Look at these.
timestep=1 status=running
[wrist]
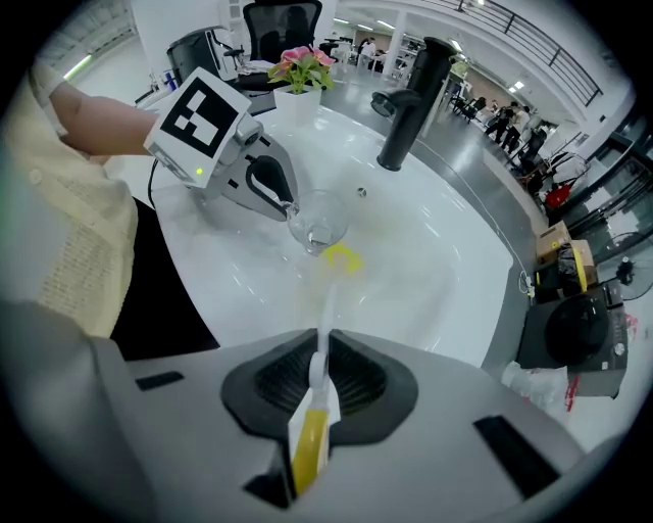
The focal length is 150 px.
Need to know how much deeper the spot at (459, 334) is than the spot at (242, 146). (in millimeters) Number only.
23
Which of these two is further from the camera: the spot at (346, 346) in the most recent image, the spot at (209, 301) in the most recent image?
spot at (209, 301) in the most recent image
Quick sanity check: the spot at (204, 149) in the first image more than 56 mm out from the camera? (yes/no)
Yes
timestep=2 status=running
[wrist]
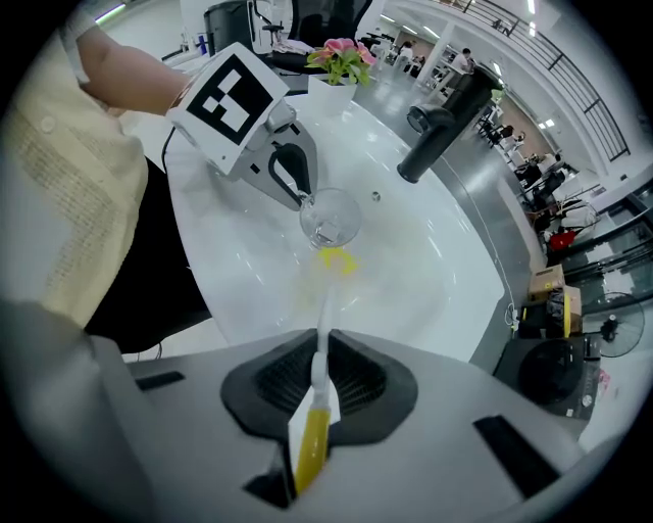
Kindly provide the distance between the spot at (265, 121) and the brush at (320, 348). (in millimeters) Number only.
184
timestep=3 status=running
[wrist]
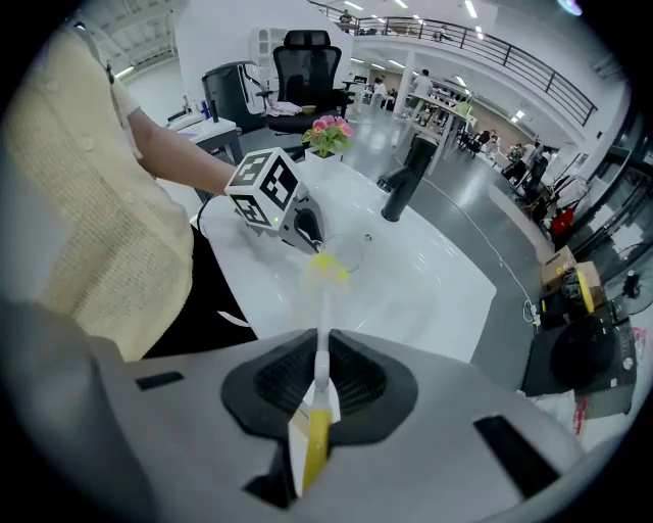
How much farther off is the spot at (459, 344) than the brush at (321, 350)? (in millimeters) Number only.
98
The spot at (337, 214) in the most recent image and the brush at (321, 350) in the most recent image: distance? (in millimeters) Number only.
299
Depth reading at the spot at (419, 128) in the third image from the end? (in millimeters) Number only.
156
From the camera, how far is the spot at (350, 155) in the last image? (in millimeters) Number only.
1619
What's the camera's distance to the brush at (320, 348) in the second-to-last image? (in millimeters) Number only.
98
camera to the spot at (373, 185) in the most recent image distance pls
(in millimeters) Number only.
374
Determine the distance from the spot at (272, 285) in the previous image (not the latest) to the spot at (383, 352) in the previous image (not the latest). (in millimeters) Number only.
131
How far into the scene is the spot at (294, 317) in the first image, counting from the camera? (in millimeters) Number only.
160
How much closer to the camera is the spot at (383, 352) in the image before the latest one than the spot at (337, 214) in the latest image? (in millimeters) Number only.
276
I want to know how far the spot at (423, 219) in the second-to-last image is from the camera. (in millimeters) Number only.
223
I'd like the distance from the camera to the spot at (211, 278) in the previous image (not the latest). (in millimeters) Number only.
143
